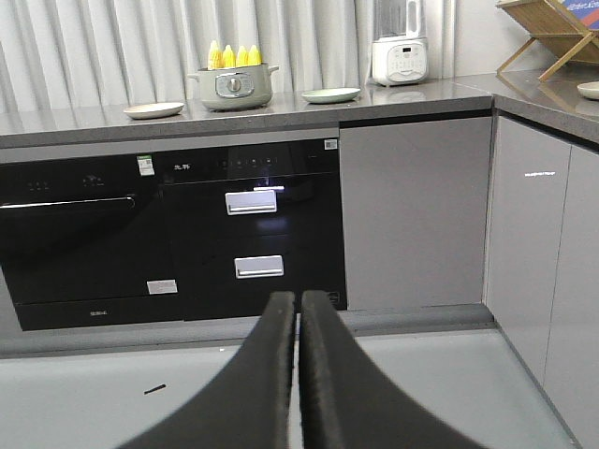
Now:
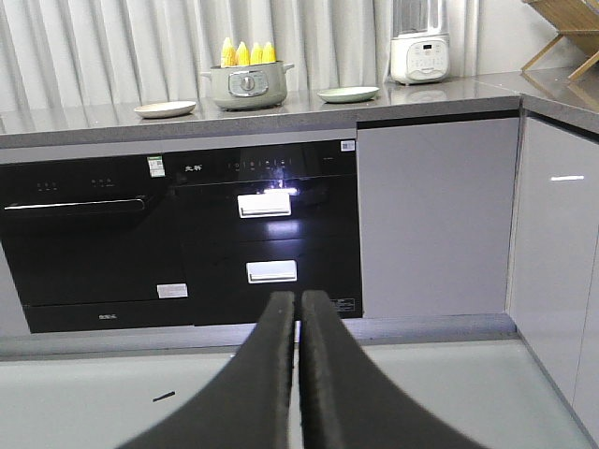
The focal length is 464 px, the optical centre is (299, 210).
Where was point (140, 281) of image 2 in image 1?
[131, 278]
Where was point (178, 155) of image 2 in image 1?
[167, 154]
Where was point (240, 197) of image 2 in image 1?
[227, 195]
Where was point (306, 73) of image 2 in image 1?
[291, 75]
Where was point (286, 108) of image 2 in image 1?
[272, 109]
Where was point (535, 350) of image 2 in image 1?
[510, 337]
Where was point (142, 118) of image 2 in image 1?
[131, 119]
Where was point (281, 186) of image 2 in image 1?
[267, 184]
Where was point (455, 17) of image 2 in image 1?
[433, 21]
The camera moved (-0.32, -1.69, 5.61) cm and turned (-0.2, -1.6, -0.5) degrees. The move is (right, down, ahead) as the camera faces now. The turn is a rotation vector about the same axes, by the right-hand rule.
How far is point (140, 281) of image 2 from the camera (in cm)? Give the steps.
In image 1: (131, 278)
Lens distortion: small
Without the rotation = (131, 278) rotated by (0.2, 1.6, 0.5) degrees = (145, 274)
Shift in y = 274 − 281 = -7 px, too small to triangulate
Estimated depth ≈ 157.8 cm
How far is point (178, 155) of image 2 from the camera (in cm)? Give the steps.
In image 1: (167, 154)
Lens distortion: small
Without the rotation = (167, 154) rotated by (0.2, 1.6, 0.5) degrees = (181, 152)
Shift in x = 181 − 178 = 3 px, too small to triangulate
Estimated depth ≈ 142.1 cm
